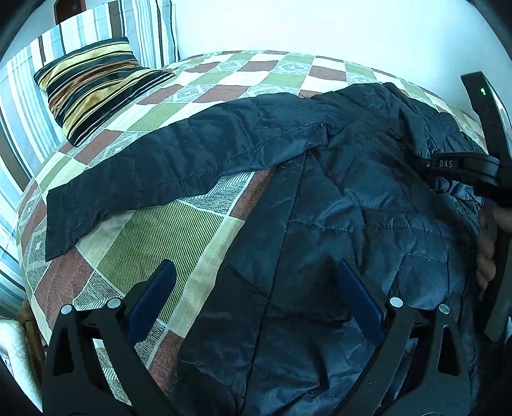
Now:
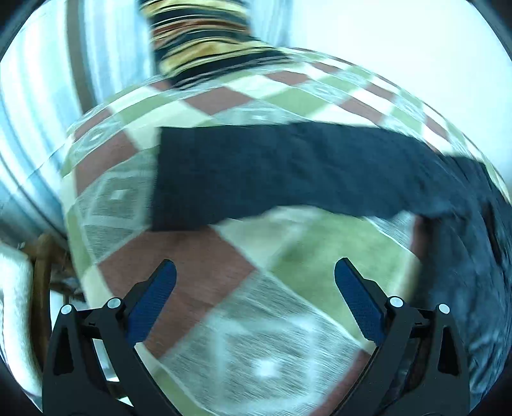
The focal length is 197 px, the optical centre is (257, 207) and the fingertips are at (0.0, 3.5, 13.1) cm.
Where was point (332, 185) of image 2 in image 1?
[138, 186]
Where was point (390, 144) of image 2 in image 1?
[224, 114]
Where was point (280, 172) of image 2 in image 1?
[106, 193]
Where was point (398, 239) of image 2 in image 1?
[217, 208]
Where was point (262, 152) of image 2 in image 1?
[101, 182]
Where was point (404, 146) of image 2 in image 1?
[239, 108]
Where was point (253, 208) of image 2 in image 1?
[91, 225]
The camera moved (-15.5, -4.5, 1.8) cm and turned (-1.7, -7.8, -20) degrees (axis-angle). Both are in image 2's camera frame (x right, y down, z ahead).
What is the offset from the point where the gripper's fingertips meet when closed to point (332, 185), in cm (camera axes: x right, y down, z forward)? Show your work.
Match in image 1: (138, 186)
Lens distortion: too large to triangulate
Estimated depth ≈ 17.4 cm
Right of the camera ≈ 7.0 cm
Down from the camera ≈ -2.0 cm
Offset = (right, down, depth) - fingertips = (7.0, -2.0, 17.4) - (0.0, 3.5, 13.1) = (7.0, -5.5, 4.3) cm
Would the fingertips close on that exact spot? no
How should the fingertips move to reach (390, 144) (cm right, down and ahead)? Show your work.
Match in image 1: (224, 114)
Lens distortion: too large to triangulate
Estimated depth ≈ 21.5 cm
Right of the camera ≈ 18.3 cm
Down from the camera ≈ -8.6 cm
Offset = (right, down, depth) - fingertips = (18.3, -8.6, 21.5) - (0.0, 3.5, 13.1) = (18.3, -12.1, 8.4) cm
Would the fingertips close on that exact spot? no
